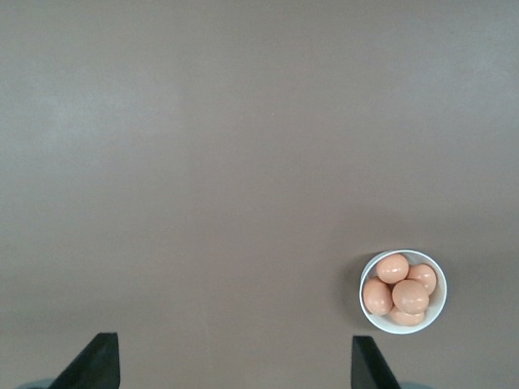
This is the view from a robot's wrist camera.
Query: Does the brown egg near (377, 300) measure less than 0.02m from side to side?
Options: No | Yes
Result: No
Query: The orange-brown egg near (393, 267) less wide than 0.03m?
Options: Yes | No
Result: No
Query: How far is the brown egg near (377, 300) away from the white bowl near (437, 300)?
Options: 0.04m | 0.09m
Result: 0.09m
